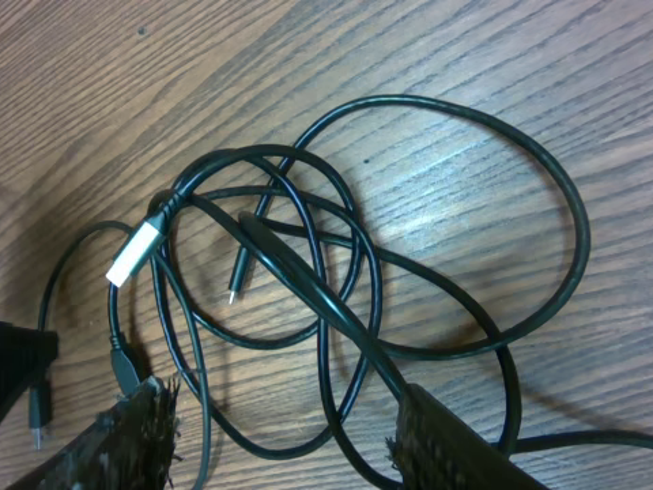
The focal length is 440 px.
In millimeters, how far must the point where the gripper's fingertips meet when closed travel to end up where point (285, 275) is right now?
43

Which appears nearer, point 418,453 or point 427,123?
point 418,453

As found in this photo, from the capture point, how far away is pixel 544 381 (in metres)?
0.189

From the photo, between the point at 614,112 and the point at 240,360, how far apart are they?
199mm

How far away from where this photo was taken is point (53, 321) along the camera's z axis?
0.863ft

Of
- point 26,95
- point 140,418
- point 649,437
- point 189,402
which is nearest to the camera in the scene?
point 140,418

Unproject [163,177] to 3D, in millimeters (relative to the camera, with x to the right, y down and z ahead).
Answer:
(-90, -37, 238)

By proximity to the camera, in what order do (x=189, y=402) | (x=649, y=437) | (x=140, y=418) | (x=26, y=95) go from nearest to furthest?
(x=140, y=418)
(x=649, y=437)
(x=189, y=402)
(x=26, y=95)

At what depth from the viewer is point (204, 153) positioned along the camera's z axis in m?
0.231

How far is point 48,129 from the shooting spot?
0.261 m

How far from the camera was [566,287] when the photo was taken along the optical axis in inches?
6.45

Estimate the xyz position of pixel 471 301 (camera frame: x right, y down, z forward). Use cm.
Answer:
(5.8, 2.3, 18.3)

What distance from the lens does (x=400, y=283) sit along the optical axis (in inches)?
8.04

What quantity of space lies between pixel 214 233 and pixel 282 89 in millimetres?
82

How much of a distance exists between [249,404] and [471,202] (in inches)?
5.80

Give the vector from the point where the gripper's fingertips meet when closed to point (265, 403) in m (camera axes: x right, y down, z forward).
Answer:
(-0.023, 0.047, 0.129)

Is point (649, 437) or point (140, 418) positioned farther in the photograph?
point (649, 437)

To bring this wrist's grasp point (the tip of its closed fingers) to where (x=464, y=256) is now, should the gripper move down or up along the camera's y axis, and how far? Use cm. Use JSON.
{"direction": "up", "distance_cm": 2.9}

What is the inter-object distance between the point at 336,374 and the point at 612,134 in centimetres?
15.4

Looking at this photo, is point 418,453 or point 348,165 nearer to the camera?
point 418,453

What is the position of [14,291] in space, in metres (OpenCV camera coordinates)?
(-0.204, 0.031, 0.272)

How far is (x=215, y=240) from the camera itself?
0.230 m

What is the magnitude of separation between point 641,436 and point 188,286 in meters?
0.211

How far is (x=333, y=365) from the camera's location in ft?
0.702

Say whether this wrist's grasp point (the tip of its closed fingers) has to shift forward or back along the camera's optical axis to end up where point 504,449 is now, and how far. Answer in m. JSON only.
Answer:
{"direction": "forward", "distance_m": 0.057}

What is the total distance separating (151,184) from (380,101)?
0.132m

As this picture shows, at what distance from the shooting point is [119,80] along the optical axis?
24.6cm
